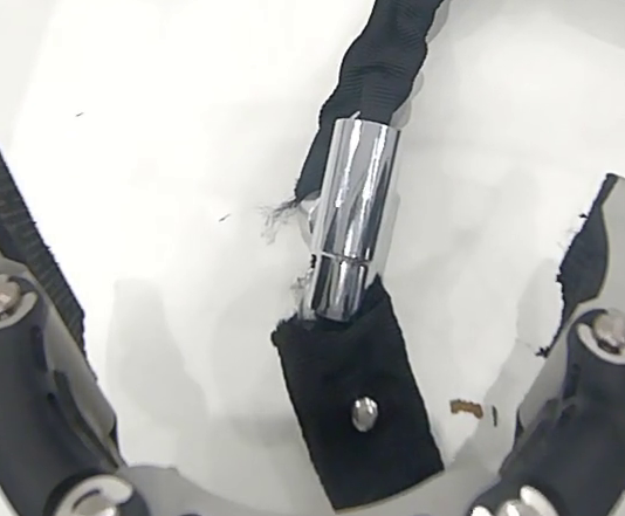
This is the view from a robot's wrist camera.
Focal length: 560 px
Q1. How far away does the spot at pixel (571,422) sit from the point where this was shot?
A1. 8.0 centimetres.

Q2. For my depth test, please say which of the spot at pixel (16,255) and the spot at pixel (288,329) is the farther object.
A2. The spot at pixel (288,329).

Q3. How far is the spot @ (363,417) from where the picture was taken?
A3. 13.7 centimetres.

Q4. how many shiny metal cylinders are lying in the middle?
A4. there's one shiny metal cylinder, with a seam near its lower end.

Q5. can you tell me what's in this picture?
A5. a shiny metal cylinder joins a black fabric-covered strip to a short black fabric piece on a white surface, with dark gripper parts at the edges.

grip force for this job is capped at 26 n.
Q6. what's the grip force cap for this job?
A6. 26 n

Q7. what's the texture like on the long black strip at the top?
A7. ribbed, woven fabric

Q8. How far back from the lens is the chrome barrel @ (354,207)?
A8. 13.7 centimetres.

